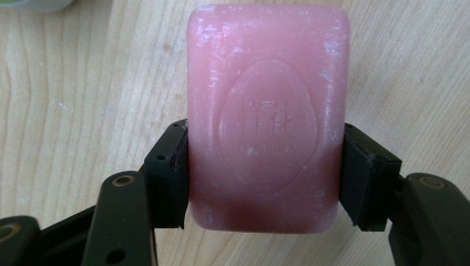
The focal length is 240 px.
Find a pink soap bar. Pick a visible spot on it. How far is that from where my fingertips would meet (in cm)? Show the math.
Where the fingertips would meet: at (255, 149), depth ≈ 11.4 cm
Pink soap bar: at (268, 50), depth ≈ 6.8 cm
Ahead = object depth - fingertip depth = 6.8 - 11.4 = -4.6 cm
Right of the fingertips ≈ 0.0 cm
Down from the fingertips ≈ -3.1 cm
Total distance = √(ahead² + right² + down²) = √((-4.6)² + 0.0² + (-3.1)²) = 5.5 cm
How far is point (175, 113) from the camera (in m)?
0.124
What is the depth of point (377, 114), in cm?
12.2
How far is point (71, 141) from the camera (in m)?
0.129
